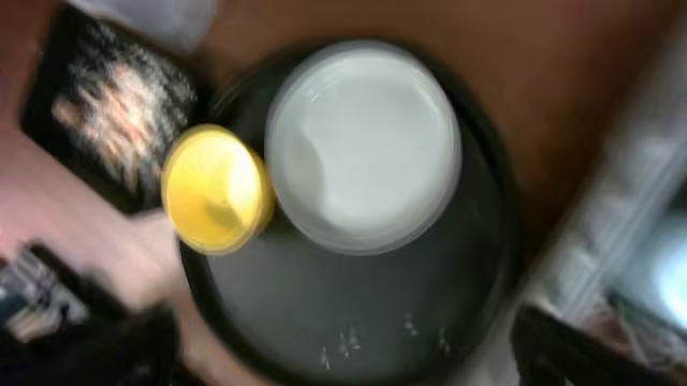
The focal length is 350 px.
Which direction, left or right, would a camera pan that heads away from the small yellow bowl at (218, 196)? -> right
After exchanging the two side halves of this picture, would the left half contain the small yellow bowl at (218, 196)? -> no
